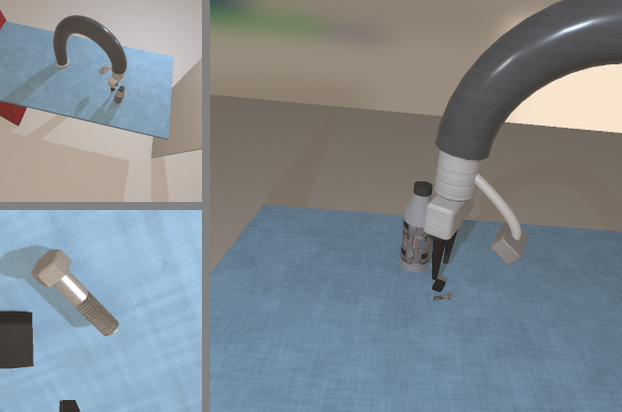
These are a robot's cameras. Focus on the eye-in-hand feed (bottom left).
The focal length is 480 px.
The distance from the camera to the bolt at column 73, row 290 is 5.2 inches.
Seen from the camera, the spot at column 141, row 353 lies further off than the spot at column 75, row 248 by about 0.9 inches.
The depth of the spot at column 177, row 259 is 5.5 inches.
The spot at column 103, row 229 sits 5.2 inches from the camera.
